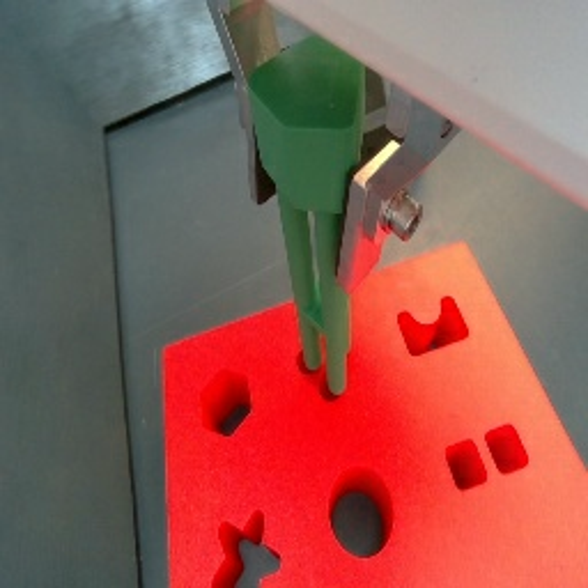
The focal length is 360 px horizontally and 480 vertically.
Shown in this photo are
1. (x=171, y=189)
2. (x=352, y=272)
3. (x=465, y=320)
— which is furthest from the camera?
(x=171, y=189)

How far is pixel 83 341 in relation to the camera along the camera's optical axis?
0.954 feet

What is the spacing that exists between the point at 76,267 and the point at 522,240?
0.403 meters

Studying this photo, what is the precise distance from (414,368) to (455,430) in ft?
0.117

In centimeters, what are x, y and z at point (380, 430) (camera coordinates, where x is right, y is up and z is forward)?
(5.6, -6.0, 21.4)

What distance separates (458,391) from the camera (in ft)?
0.719

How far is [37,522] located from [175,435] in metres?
0.087

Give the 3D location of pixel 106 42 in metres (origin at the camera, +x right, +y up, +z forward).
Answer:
(-0.225, 0.238, 0.444)

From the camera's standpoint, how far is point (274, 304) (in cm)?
32.2

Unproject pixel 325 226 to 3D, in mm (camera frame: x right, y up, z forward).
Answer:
(14, 19, 132)

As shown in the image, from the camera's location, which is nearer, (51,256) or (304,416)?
(304,416)

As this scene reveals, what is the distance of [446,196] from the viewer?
1.160 ft

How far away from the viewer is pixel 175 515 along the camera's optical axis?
207 millimetres

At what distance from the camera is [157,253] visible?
14.28 inches

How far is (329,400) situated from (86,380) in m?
0.189

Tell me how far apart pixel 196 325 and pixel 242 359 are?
0.302 ft

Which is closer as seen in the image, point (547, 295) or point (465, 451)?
point (465, 451)

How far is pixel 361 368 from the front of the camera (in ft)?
0.763

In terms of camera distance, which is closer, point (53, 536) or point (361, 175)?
point (361, 175)

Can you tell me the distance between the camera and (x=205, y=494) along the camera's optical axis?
21.0cm

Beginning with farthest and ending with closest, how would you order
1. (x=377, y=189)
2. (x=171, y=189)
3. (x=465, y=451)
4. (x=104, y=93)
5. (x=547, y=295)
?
(x=104, y=93) > (x=171, y=189) > (x=547, y=295) > (x=465, y=451) > (x=377, y=189)

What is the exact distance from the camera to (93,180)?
1.292ft

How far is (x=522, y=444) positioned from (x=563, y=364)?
0.105 meters
